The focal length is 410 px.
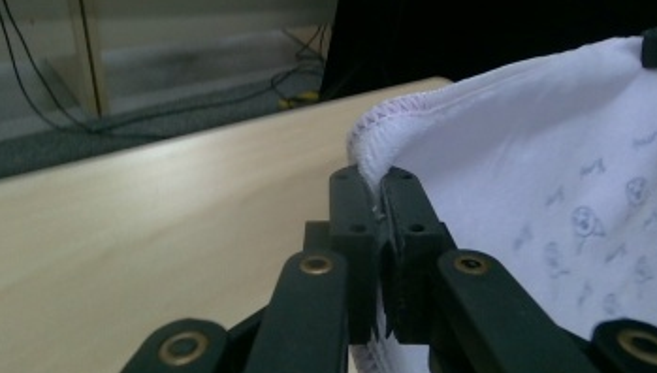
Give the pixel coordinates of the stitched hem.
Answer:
(375, 140)

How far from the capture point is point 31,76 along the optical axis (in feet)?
4.77

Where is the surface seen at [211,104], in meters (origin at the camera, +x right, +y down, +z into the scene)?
(-0.474, -0.333, 1.652)

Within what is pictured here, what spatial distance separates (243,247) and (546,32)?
1000mm

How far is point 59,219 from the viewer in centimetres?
32.0

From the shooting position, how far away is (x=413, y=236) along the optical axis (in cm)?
7.8

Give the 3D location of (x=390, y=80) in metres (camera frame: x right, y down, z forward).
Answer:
(0.207, -0.354, 1.348)

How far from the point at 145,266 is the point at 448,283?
0.29 meters

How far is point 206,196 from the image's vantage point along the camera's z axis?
0.37m

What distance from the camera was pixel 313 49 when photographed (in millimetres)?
2179

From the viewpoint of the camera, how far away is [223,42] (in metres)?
1.99

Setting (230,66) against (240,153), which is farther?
(230,66)

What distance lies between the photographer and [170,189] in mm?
370

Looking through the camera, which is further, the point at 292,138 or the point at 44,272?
the point at 292,138

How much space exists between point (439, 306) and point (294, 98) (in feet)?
5.97

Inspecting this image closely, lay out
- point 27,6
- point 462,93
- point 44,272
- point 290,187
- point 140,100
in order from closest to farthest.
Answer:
point 462,93
point 44,272
point 290,187
point 27,6
point 140,100

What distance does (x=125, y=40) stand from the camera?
53.18 inches

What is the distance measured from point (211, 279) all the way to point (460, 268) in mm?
271
